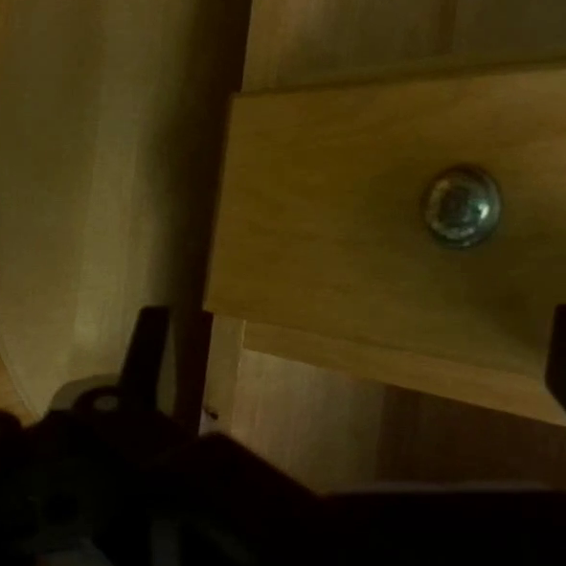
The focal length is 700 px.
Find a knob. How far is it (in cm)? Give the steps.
Location: (462, 207)
Edge pixels: (463, 164), (463, 248)
Apparent span = 248 - 164 = 84 px
Physical span ≈ 2.1 cm
Distance = focal length · physical span / apparent span = 700 · 2.1 / 84 = 17.5 cm
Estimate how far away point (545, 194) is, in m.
0.176
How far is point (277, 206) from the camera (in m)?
0.234
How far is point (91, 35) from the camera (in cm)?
33.3
